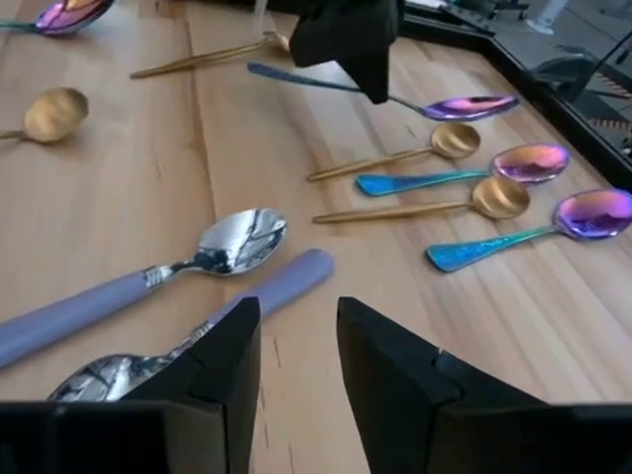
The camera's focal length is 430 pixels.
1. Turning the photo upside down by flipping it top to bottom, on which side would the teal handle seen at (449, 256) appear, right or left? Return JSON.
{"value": "right"}
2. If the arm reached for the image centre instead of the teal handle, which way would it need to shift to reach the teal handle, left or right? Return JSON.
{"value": "right"}
